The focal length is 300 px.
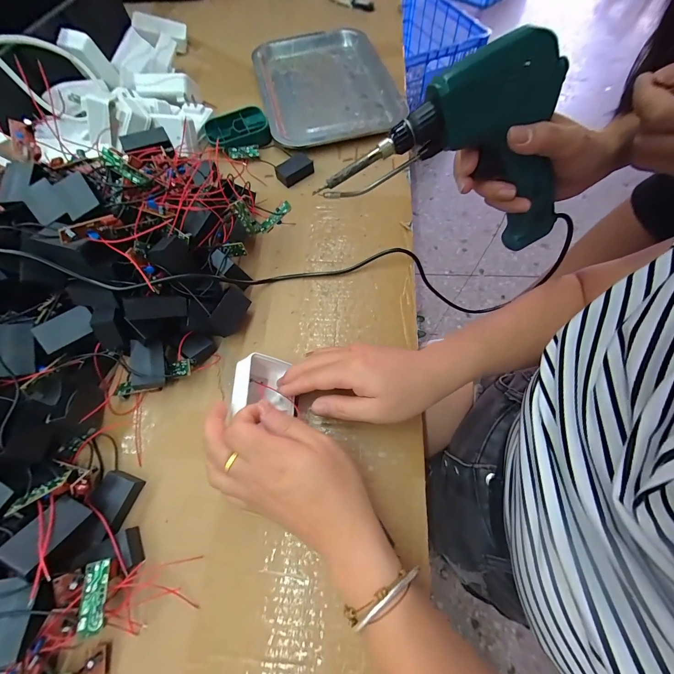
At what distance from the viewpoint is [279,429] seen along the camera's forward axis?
229 millimetres

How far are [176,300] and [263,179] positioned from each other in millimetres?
252

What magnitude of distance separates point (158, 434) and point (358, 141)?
1.539ft

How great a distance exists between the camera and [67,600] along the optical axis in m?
0.23

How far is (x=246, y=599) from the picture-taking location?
24.2 cm

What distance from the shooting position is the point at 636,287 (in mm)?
215

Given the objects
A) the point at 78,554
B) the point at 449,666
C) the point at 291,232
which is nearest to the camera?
the point at 449,666

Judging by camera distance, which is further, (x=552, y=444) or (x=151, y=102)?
(x=151, y=102)

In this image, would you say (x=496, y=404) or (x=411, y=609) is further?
(x=496, y=404)

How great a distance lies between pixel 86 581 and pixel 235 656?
0.12 metres

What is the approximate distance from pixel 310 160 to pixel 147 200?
9.15 inches

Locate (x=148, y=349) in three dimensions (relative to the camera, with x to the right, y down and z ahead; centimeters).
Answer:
(-18.9, 1.2, 30.4)

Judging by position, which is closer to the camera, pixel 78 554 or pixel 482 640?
pixel 78 554

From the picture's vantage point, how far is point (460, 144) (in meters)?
0.23

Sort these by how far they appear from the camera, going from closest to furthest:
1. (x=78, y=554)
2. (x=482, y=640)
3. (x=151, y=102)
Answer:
(x=78, y=554) → (x=151, y=102) → (x=482, y=640)

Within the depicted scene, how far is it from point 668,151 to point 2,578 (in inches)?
21.79

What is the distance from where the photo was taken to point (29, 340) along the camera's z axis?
0.921 feet

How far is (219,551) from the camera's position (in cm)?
25.7

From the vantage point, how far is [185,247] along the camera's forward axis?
0.32 m

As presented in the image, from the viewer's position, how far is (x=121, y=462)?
0.29 meters

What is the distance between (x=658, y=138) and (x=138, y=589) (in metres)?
0.50

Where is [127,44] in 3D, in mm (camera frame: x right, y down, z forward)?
(-386, -540, 561)

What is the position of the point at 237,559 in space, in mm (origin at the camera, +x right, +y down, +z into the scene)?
(-83, 187, 255)
